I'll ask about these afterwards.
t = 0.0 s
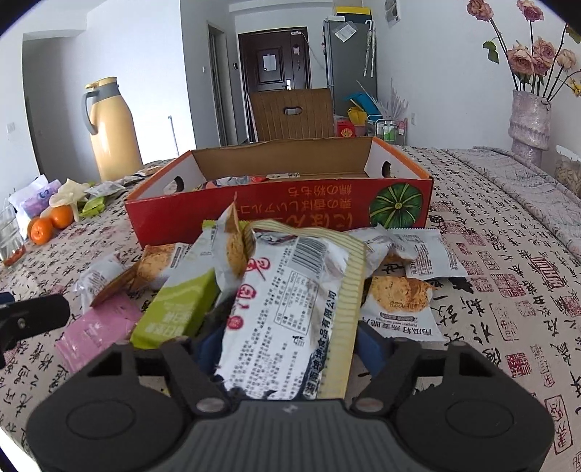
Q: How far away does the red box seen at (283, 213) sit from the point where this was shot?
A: Roughly 0.251m.
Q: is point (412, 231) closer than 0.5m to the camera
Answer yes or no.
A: Yes.
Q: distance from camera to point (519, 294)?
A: About 0.184m.
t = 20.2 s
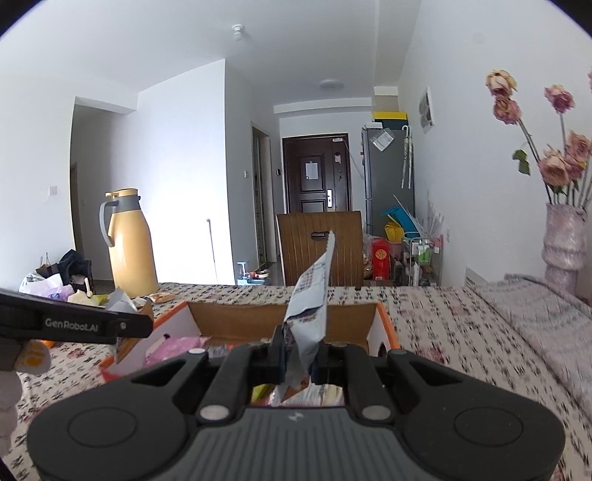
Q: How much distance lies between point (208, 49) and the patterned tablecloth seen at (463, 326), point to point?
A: I get 3.110m.
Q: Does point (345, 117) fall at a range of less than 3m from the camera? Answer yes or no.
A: No.
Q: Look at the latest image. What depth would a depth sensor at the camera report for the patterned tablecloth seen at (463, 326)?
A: Looks like 0.426m.
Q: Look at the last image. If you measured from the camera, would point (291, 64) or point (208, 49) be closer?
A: Should be point (208, 49).
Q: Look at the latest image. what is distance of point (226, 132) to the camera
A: Depth: 2.597m.
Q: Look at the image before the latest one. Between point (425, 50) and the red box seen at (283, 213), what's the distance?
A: Best guess: 1.742m.
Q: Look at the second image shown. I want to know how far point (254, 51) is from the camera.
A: Somewhere near 2.249m.
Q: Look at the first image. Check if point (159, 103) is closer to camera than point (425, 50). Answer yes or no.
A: No.
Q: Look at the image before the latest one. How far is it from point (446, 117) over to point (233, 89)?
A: approx 3.455m
